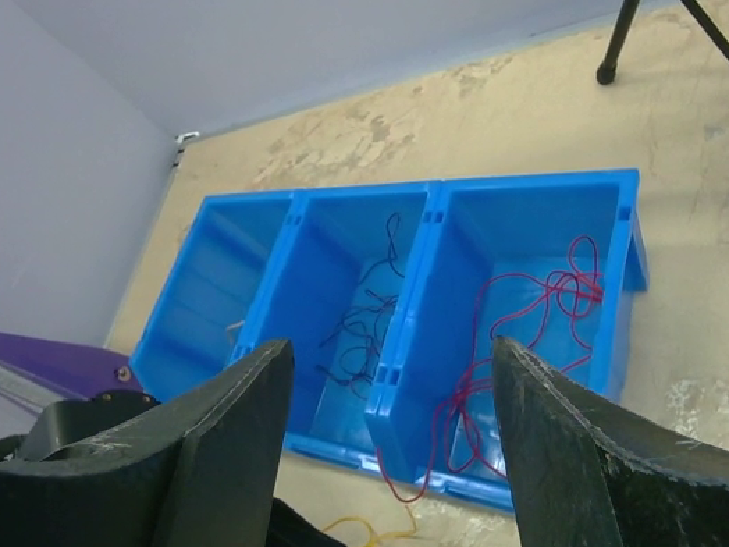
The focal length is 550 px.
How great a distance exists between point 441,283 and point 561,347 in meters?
0.12

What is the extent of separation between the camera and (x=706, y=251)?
427 mm

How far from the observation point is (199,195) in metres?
0.85

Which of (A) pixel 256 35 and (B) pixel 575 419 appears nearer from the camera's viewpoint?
(B) pixel 575 419

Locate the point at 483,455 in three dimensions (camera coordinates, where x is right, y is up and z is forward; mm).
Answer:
(98, -150, 442)

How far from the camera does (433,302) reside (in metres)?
0.42

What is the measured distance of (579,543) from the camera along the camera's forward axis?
7.6 cm

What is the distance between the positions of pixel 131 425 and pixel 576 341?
16.36 inches

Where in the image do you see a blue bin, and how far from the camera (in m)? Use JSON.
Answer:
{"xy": [536, 183], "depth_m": 0.407}

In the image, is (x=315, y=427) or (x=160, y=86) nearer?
(x=315, y=427)

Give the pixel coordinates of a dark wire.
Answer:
(362, 322)

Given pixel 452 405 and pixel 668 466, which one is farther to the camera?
pixel 452 405

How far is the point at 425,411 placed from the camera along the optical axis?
41.8 centimetres

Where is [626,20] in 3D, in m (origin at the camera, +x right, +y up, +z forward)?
(0.228, 0.220, 0.465)

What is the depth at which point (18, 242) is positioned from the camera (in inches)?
30.52

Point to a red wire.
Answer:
(522,312)

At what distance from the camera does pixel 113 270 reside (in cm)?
88.7

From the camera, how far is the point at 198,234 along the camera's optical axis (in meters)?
0.61

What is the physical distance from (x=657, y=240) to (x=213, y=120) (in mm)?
735

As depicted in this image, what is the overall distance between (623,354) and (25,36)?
88.5cm
